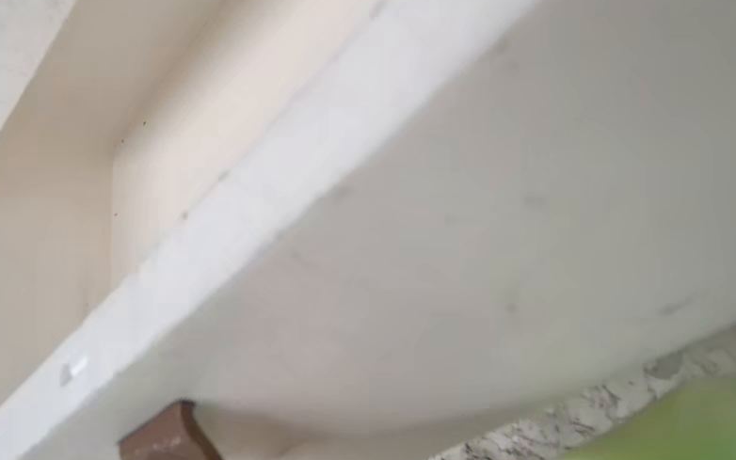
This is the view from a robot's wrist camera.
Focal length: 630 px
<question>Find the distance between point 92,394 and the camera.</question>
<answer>7.6 cm.</answer>
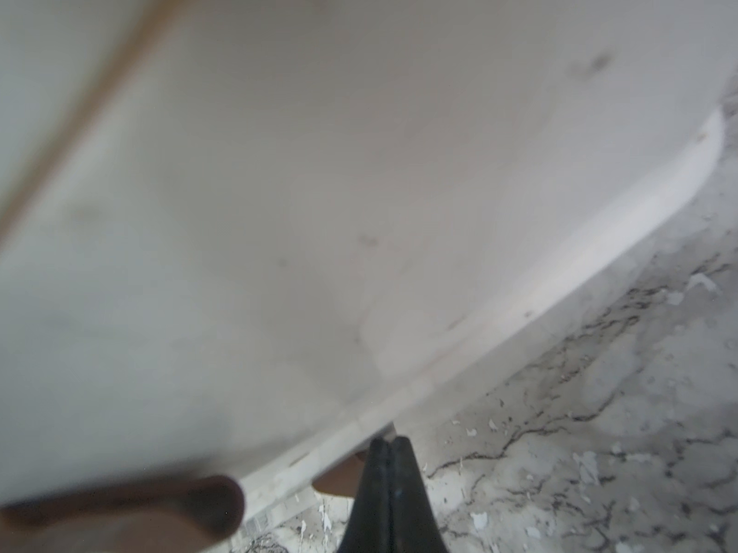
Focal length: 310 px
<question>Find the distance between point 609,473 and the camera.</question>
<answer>11.2 cm.</answer>
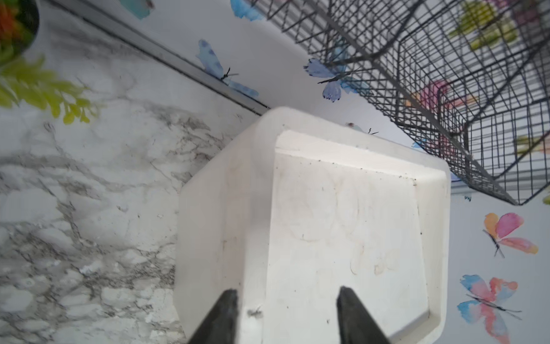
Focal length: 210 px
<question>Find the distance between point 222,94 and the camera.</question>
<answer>42.5 cm.</answer>
